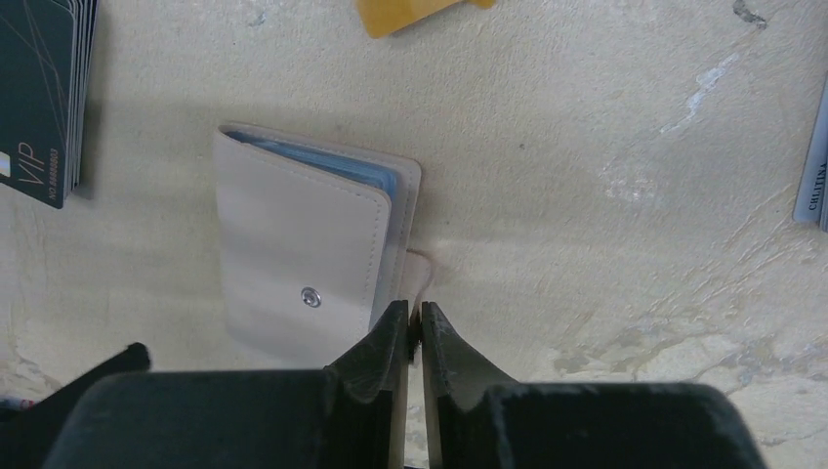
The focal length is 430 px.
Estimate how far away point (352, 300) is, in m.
0.157
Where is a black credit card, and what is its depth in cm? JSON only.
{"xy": [47, 26], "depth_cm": 14.4}
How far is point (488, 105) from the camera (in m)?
0.150
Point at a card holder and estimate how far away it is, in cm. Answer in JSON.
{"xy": [317, 199], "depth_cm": 14.3}
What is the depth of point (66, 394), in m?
0.159
